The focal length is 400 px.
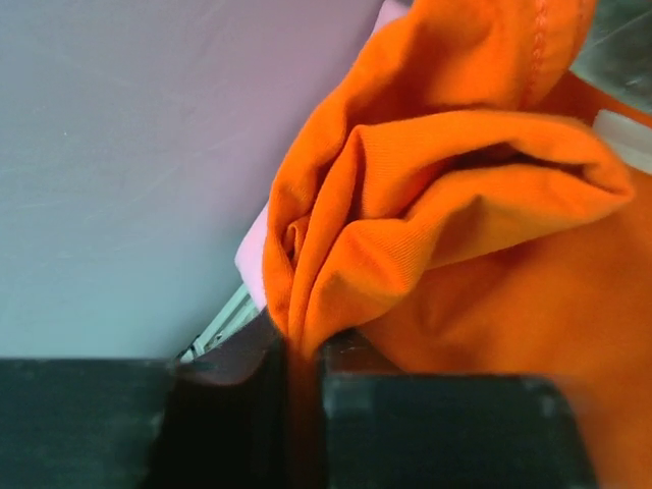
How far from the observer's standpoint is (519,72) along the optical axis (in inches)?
4.73

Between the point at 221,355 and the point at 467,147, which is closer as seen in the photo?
the point at 221,355

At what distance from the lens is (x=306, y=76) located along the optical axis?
0.235m

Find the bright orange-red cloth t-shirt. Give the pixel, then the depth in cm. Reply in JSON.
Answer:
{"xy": [438, 194], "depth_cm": 11.8}

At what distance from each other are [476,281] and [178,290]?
249mm

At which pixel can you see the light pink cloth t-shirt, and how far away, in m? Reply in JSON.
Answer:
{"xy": [251, 268], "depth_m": 0.288}

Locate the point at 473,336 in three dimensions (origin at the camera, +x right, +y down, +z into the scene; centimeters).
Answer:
(6.2, 3.7, 16.5)

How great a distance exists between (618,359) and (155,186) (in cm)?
24.4

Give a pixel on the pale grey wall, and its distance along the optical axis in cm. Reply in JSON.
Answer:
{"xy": [154, 153], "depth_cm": 22.0}

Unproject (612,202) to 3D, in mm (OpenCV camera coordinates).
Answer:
(89, -14, 122)

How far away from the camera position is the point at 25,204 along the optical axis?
0.665 ft

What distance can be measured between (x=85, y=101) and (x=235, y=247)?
165 mm

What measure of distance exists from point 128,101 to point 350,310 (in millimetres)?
158

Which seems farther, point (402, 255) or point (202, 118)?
point (202, 118)

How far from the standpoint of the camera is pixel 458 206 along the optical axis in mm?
115

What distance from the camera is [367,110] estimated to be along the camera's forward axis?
0.426 ft

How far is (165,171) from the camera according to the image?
0.764 ft

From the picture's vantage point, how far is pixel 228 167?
0.257 meters

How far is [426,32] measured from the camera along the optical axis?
120mm
